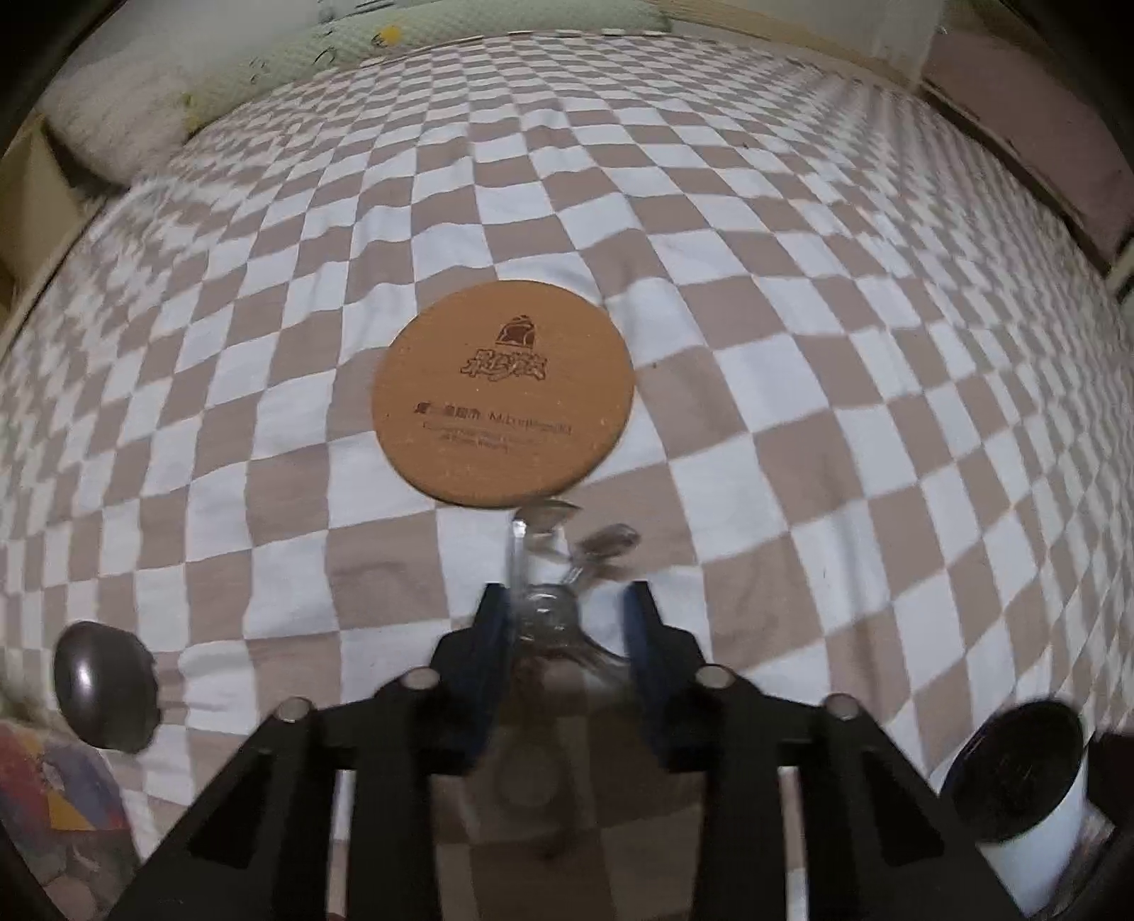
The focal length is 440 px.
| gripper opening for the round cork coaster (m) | 0.095 |
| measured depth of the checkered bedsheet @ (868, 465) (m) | 0.137 |
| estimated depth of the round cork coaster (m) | 0.147 |
